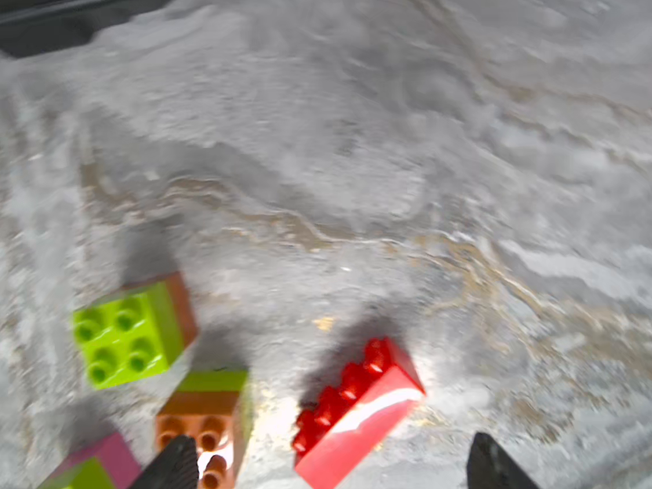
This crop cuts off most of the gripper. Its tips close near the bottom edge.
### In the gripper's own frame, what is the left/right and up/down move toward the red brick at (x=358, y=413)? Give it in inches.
right: 0.4 inches, then down: 1.9 inches

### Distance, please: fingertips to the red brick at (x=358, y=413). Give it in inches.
2.9 inches

